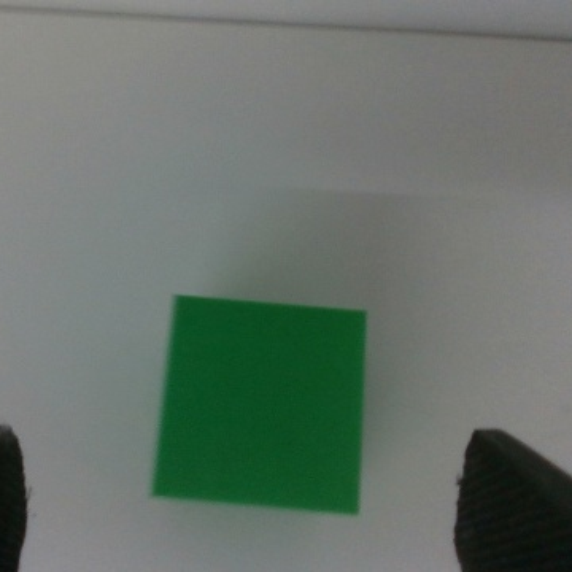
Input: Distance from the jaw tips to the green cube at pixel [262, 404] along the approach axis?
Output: 5.7 centimetres
